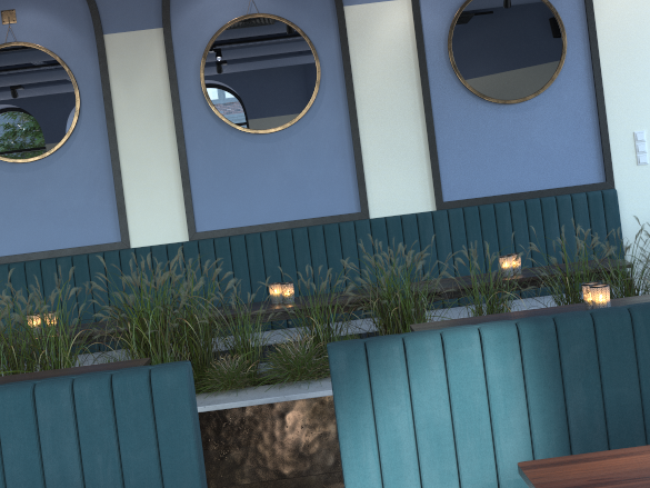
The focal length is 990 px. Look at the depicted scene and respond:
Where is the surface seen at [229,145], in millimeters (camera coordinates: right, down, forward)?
(-682, -707, 7018)

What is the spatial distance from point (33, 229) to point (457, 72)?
127 inches

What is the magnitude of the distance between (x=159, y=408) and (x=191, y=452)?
0.16 meters

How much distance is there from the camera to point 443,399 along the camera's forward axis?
9.28 ft

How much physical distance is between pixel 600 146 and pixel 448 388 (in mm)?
4667

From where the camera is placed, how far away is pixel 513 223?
7007 mm

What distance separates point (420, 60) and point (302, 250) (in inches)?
62.8

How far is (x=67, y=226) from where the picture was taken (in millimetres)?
7030

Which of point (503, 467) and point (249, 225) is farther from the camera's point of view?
point (249, 225)

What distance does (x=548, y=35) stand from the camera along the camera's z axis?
7.01m

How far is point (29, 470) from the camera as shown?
2817 mm

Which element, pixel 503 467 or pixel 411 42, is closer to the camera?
pixel 503 467

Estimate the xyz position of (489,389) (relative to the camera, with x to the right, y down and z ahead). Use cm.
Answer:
(47, 42, 283)

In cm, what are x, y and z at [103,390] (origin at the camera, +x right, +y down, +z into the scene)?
(-62, 41, 281)

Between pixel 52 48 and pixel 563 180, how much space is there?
377 centimetres

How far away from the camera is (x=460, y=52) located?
7000mm

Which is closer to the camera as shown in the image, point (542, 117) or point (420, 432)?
point (420, 432)

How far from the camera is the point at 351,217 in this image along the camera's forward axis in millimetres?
7038

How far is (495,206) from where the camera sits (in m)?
7.01

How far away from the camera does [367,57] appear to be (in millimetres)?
7004

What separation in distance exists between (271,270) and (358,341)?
4.17 m
